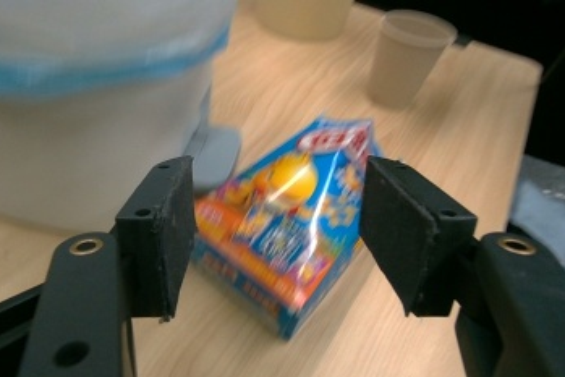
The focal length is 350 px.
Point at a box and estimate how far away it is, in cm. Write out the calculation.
Position in the image: (292, 201)
Opposite edges: (250, 166), (354, 252)
Size in pixels = sqrt((354 - 250)^2 + (252 - 166)^2) = 135 px
Physical size: about 8.7 cm
Distance from the camera = focal length * physical size / size in pixels = 350 * 8.7 / 135 = 22.6 cm
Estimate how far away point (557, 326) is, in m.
0.05
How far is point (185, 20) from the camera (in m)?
0.15
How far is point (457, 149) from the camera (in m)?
0.36
